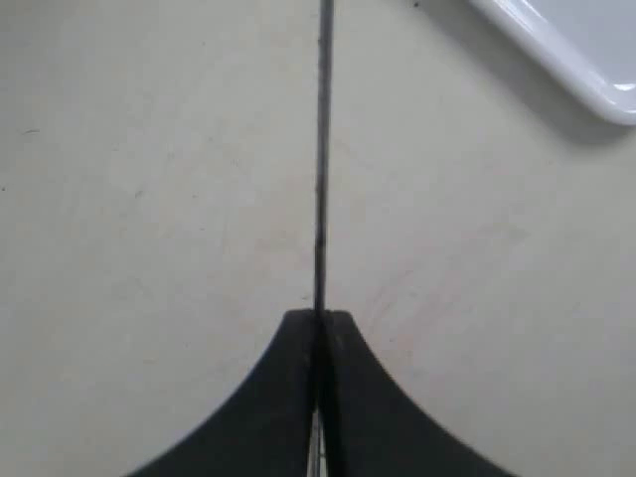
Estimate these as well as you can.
1. Could you check if point [230, 378] is closer to the camera than 10 cm? True or false?
False
2. Could you check if point [174, 165] is closer to the camera than 13 cm? True or false?
False
3. Could you check if point [548, 191] is closer to the camera than 16 cm? True or false?
False
